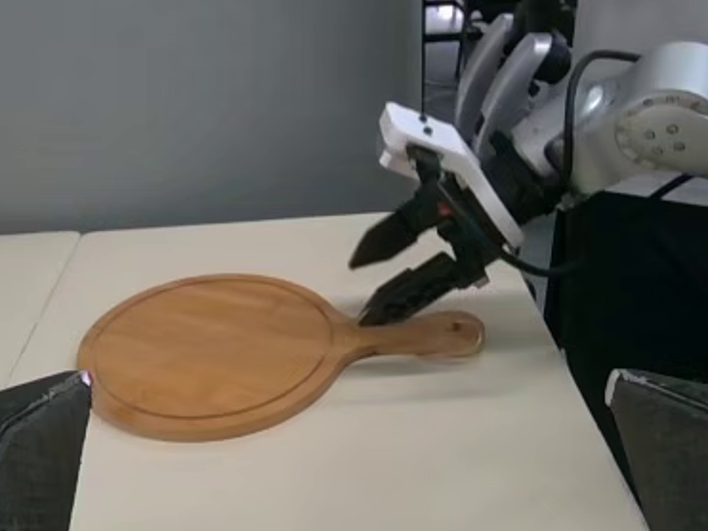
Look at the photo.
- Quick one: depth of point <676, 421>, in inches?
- The distance from the camera to point <676, 421> is 3.5 in.
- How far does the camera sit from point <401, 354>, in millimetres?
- The distance between the lens and point <401, 354> is 528 mm.
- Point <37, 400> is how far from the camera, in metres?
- The estimated depth of point <37, 400> from the camera is 0.080 m.
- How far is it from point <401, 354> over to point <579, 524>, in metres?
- In the real scene, point <401, 354> and point <579, 524> are separated by 0.173 m, point to point.
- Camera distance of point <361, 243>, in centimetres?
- Point <361, 243> sits 53.1 cm from the camera.
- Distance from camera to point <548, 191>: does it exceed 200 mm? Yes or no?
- Yes.
